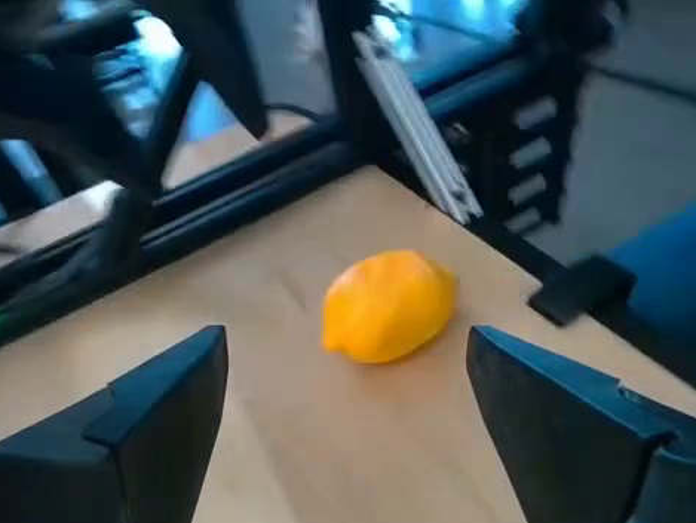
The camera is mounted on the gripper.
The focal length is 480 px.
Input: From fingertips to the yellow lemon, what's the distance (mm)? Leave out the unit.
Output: 136
